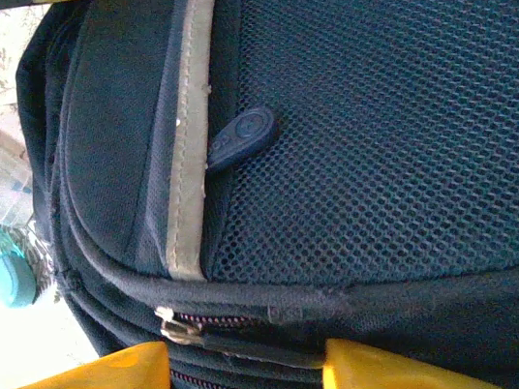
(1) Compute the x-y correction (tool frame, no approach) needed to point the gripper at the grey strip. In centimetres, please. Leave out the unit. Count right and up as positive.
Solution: [-1.4, 3.3]
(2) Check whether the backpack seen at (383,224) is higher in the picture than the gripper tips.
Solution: yes
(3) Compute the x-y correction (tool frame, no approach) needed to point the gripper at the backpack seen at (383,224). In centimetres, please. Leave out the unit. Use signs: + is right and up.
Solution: [2.7, 3.8]
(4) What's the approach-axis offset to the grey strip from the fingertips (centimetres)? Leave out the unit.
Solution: 1.1
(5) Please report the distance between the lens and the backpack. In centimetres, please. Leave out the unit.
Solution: 7.5
